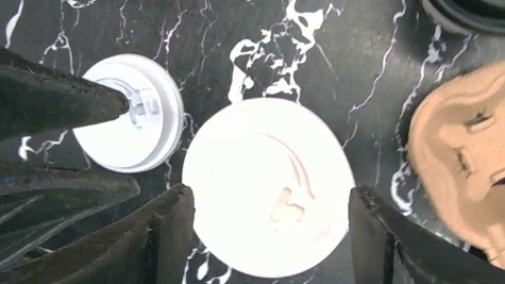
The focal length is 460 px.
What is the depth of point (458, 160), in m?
0.31
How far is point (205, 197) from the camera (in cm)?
22.9
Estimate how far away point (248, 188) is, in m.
0.23
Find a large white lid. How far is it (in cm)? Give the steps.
Position in the image: (267, 176)
Edge pixels: (248, 100), (291, 274)
Span in pixels = sqrt((291 - 248)^2 + (274 - 100)^2) = 179 px
Physical span ≈ 8.8 cm
Depth = focal length * physical span / span in pixels = 460 * 8.8 / 179 = 22.6 cm
